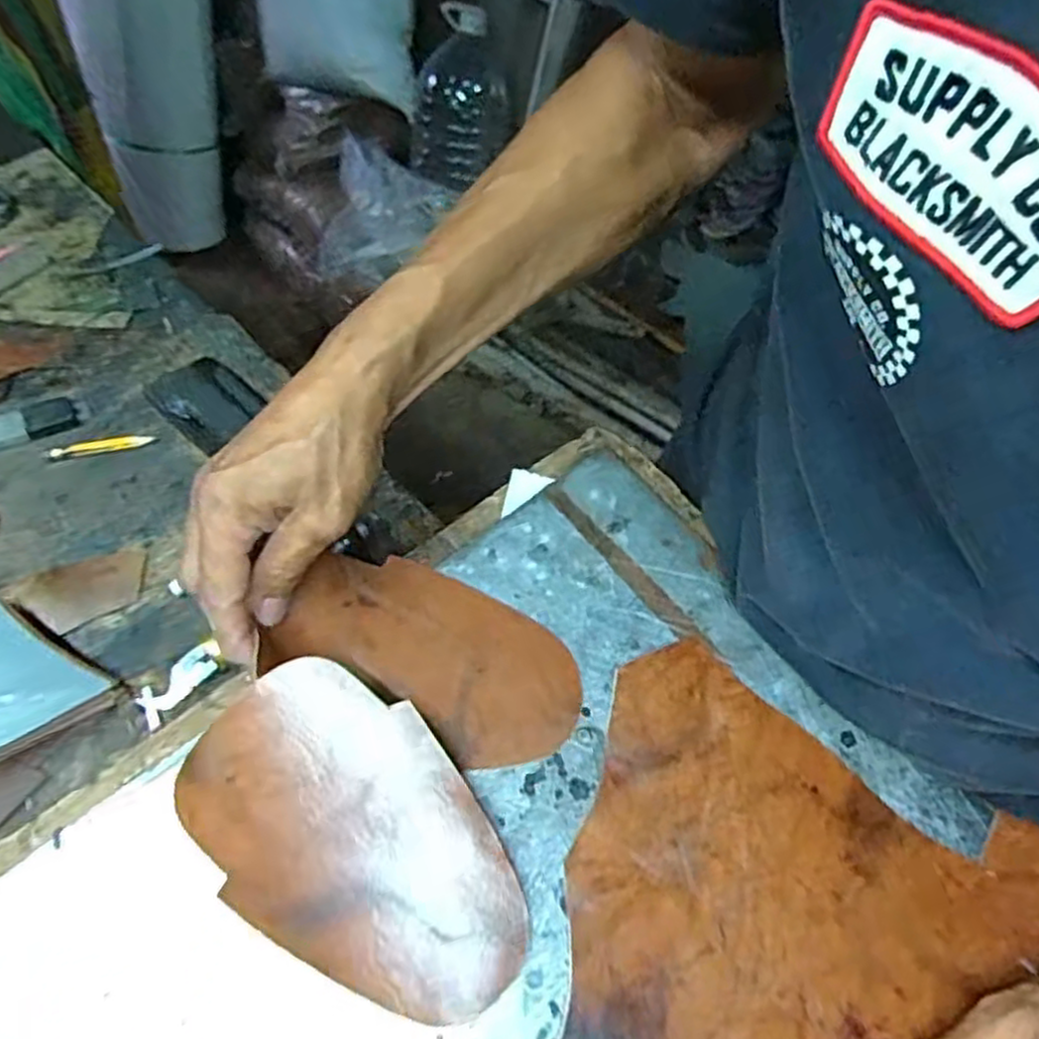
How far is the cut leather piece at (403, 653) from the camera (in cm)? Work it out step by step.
Edge pixels: (293, 598), (574, 730)
Actual size across the line of sight ≈ 15.5 cm
Size in pixels = √((574 − 293)² + (730 − 598)²) = 310 px
Focal length ≈ 740 px
Distance = focal length × actual size ÷ size in pixels = 740 × 15.5 ÷ 310 = 37.0 cm
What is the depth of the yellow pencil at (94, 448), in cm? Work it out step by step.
Edge pixels: (47, 454), (157, 439)
Actual size across the line of sight ≈ 6.9 cm
Size in pixels = √((157 − 47)² + (454 − 439)²) = 111 px
Distance = focal length × actual size ÷ size in pixels = 740 × 6.9 ÷ 111 = 46.0 cm
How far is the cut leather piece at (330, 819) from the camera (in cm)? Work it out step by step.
Edge pixels: (224, 711), (504, 991)
Actual size across the line of sight ≈ 16.8 cm
Size in pixels = √((504 − 224)² + (991 − 711)²) = 396 px
Distance = focal length × actual size ÷ size in pixels = 740 × 16.8 ÷ 396 = 31.4 cm
